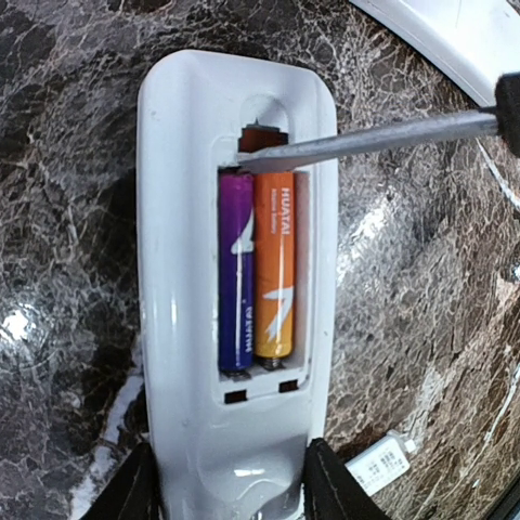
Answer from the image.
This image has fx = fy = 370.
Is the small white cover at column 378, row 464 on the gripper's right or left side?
right
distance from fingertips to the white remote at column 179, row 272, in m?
around 0.056 metres
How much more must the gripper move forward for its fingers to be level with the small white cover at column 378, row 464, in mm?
around 10 millimetres
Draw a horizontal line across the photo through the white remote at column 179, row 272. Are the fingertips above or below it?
below
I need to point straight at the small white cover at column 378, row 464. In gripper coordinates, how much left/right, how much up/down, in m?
0.053 metres right, 0.025 metres down
